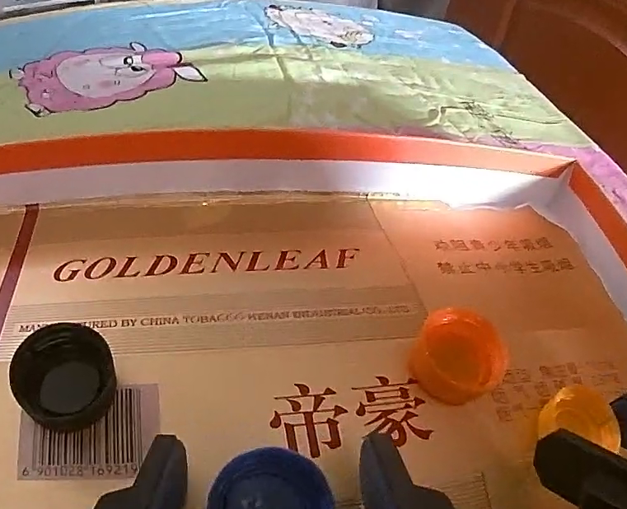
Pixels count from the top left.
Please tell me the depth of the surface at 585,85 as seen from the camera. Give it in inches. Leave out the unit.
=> 24.7
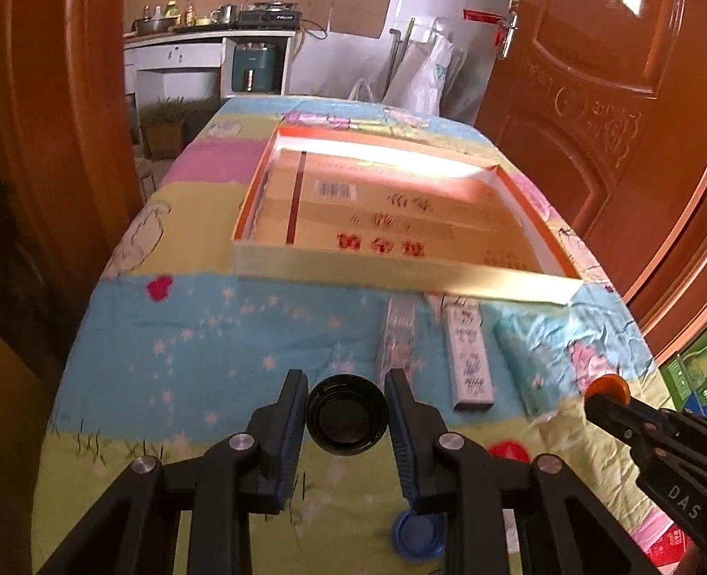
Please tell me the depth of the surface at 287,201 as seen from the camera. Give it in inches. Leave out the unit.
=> 11.3
